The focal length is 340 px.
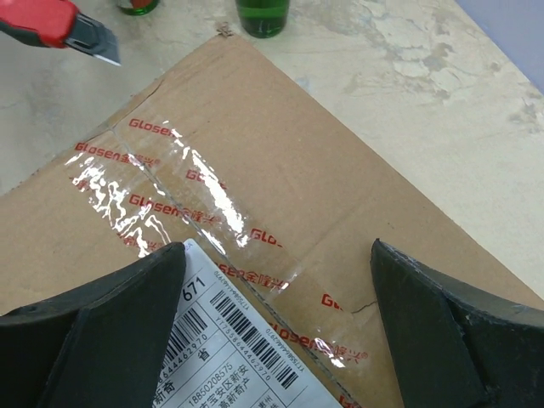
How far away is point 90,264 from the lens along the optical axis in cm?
15.1

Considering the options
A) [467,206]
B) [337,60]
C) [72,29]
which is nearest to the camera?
[72,29]

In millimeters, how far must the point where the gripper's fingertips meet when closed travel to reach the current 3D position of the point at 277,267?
8

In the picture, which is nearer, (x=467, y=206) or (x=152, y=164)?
(x=152, y=164)

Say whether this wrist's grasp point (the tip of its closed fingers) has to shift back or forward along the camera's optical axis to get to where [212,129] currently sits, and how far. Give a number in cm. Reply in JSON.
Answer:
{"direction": "forward", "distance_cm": 1.9}

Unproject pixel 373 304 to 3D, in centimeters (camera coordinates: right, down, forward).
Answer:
(4.0, 4.1, 14.2)

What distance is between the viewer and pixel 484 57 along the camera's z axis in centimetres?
41.2

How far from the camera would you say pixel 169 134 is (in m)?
0.168

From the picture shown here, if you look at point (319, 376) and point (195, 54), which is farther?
point (195, 54)

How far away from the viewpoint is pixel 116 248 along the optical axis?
0.501ft

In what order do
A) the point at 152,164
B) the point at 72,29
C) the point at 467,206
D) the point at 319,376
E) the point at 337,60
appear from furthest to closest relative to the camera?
1. the point at 337,60
2. the point at 467,206
3. the point at 72,29
4. the point at 152,164
5. the point at 319,376

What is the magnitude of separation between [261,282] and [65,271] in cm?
9.0

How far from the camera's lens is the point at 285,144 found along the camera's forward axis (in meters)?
0.166

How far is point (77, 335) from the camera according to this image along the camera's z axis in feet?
0.222

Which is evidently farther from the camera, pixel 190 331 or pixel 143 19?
pixel 143 19

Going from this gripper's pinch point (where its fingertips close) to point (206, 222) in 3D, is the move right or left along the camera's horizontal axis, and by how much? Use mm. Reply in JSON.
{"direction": "left", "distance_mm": 32}

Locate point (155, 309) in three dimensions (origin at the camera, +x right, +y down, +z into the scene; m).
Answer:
(-0.041, 0.034, 0.111)

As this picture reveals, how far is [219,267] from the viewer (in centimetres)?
14.8

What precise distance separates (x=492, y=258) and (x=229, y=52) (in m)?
0.173

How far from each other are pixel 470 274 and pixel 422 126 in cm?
27.6

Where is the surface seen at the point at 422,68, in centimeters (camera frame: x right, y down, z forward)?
(17.8, -17.4, 40.8)

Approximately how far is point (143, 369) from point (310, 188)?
0.100m

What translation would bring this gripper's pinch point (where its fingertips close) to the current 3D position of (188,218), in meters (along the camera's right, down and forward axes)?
(-0.040, -0.013, 0.005)

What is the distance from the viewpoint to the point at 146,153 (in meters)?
0.165

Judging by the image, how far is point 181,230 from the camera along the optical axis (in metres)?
0.153

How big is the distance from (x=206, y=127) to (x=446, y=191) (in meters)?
0.292

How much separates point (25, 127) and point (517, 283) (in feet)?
1.610
